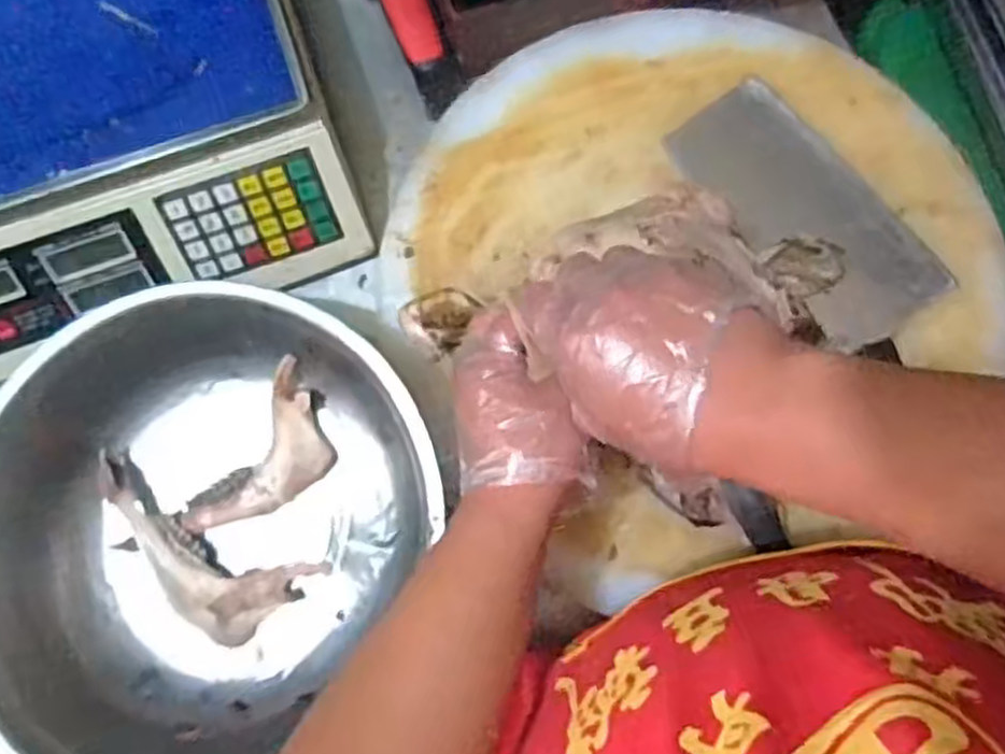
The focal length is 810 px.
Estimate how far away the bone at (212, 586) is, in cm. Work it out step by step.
Endpoints: (101, 460), (325, 572)
Actual size ≈ 17.4 cm
Size in pixels = √((325 - 101)² + (572 - 460)²) = 250 px
Distance = focal length · actual size / size in pixels = 810 · 17.4 / 250 = 56.4 cm
